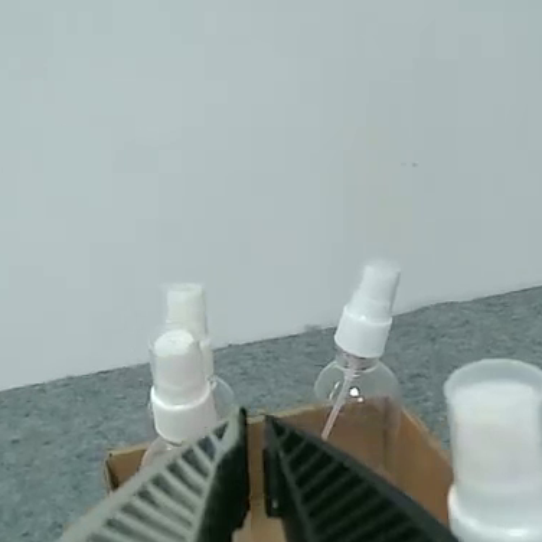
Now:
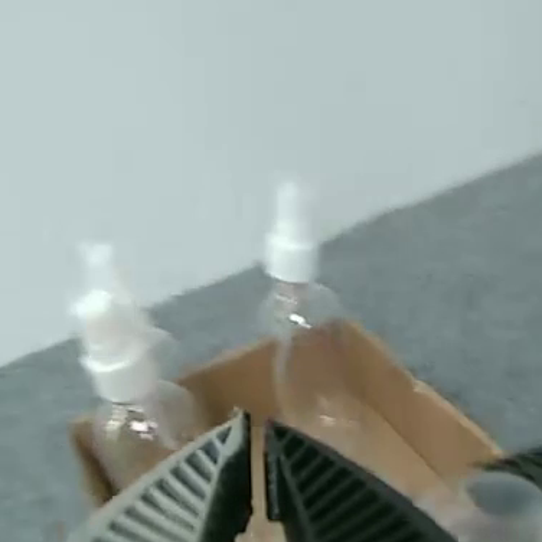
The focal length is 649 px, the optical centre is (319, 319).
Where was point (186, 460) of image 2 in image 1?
on the gripper
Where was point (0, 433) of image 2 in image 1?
[32, 449]
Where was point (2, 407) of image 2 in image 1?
[38, 423]
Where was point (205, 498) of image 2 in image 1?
on the gripper
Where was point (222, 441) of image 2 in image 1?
on the gripper
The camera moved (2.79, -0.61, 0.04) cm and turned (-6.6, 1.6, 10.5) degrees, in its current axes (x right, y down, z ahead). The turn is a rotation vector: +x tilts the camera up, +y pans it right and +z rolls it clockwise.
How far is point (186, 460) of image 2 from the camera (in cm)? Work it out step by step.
Same point in image 1: it moves with the camera, so can't triangulate
Estimated depth ≈ 11.0 cm
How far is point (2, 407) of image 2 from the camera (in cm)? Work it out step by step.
Same point in image 1: (38, 423)
Lens distortion: small
With the camera's turn undone = (38, 423) rotated by (6.6, -1.6, -10.5) degrees = (38, 399)
Shift in x = 38 - 2 = 36 px
Pixels from centre = 38 - 319 = -281 px
Depth = (focal length · move right - pixels from centre · move ahead) / shift = (649 · 2.79 - (-281) · 0.04) / 36 = (1810.71 - (-11.24)) / 36 = 1821.95 / 36 = 50.6 cm
